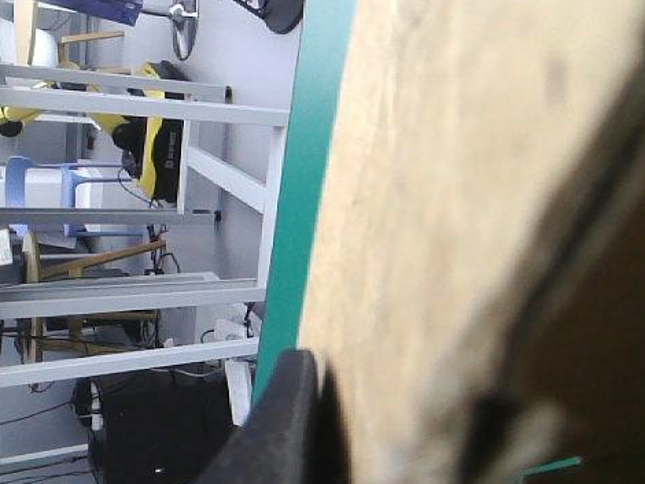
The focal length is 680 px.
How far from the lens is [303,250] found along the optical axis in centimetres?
42.4

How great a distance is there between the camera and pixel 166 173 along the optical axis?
2.821 metres

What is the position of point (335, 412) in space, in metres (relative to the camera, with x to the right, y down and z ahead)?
(0.002, 0.024, 0.098)

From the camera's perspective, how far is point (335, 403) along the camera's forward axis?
0.099 meters

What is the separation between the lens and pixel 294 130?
1.387ft

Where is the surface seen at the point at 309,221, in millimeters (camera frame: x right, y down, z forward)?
(-8, -13, 416)

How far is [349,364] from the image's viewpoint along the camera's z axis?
0.318ft

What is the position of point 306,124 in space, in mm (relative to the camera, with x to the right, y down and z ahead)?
(-10, -72, 410)

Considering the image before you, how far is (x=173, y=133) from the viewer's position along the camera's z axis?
275.8 cm

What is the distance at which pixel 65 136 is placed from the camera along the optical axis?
3752mm

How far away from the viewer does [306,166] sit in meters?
0.413

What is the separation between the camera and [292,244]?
435 mm
